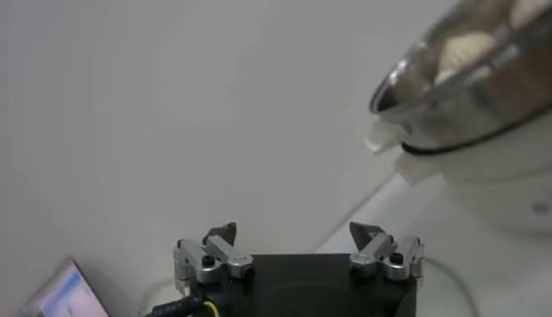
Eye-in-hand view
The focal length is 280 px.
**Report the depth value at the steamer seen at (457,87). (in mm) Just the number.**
241

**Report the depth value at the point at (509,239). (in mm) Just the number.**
339

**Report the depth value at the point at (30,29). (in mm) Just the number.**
661

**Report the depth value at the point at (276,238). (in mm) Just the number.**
734

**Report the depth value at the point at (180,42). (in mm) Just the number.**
656

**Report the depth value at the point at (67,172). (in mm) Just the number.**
724

